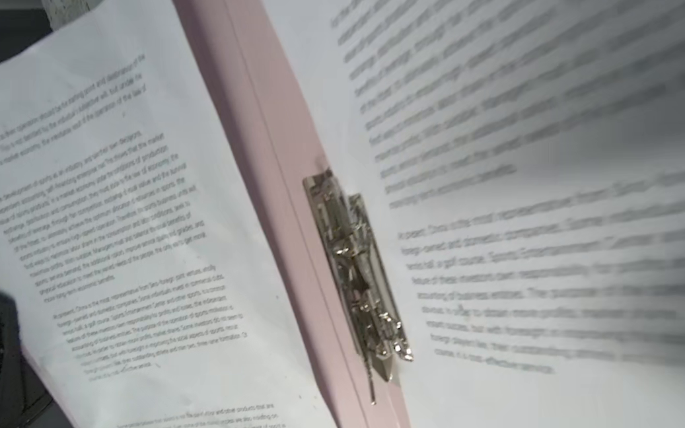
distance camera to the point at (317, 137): 18.1 cm.
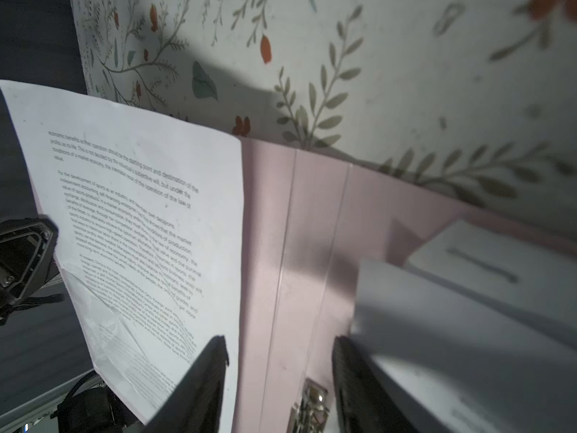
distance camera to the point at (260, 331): 12.8 cm.
